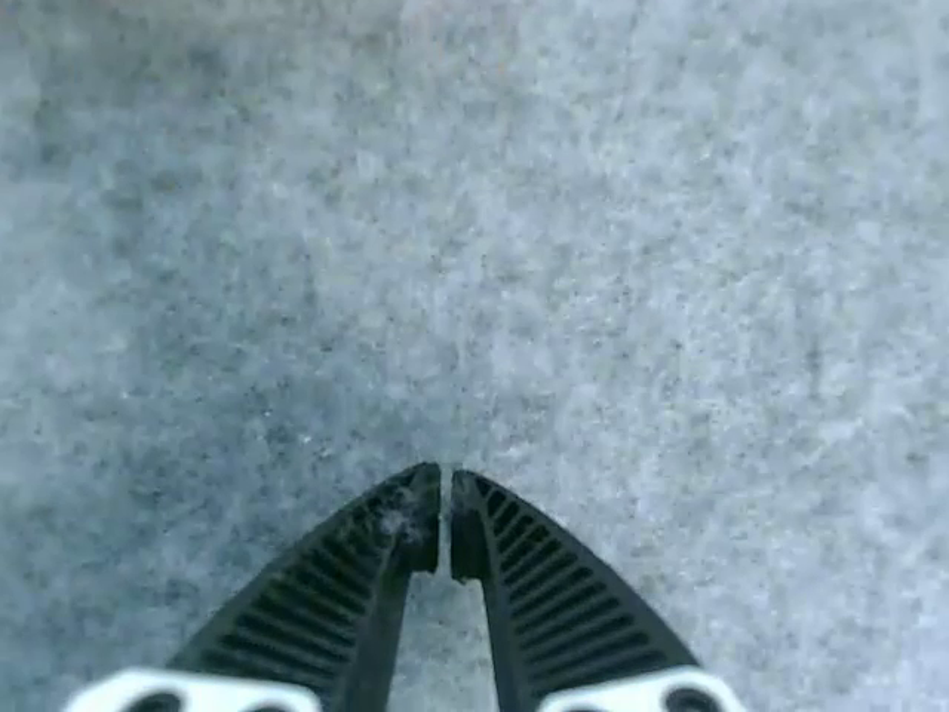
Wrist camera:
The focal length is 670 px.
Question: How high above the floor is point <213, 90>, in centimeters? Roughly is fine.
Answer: Approximately 0 centimetres.

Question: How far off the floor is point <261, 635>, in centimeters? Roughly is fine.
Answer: Approximately 5 centimetres.

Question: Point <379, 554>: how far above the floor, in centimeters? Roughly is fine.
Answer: Approximately 3 centimetres.

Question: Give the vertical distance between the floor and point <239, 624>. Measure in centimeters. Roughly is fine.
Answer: Approximately 5 centimetres.

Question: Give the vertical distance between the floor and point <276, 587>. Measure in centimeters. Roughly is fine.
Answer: Approximately 4 centimetres.

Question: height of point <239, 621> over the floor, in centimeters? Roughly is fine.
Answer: Approximately 5 centimetres.

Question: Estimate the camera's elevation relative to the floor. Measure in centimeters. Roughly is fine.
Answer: Approximately 14 centimetres.

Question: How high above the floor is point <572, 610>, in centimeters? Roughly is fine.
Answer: Approximately 4 centimetres.

